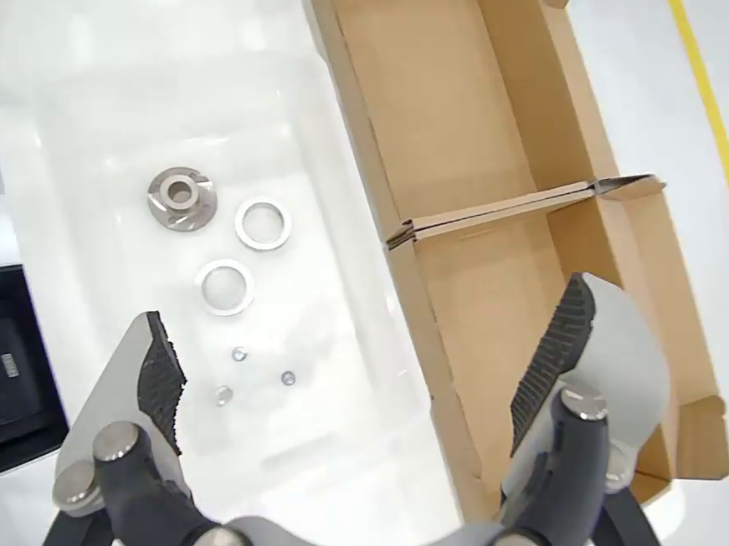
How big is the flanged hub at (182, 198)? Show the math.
Physical size ~ 5.4 cm
Edge pixels: (182, 167), (182, 232)
Size in pixels = 232 - 167 = 65 px
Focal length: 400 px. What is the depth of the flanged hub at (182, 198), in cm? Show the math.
Depth = focal length * physical size / size in pixels = 400 * 5.4 / 65 = 33.2 cm
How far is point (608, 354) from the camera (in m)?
0.086
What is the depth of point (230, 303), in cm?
35.6
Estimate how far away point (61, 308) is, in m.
0.319
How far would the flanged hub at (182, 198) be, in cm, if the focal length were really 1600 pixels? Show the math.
Depth = focal length * physical size / size in pixels = 1600 * 5.4 / 65 = 132.9 cm
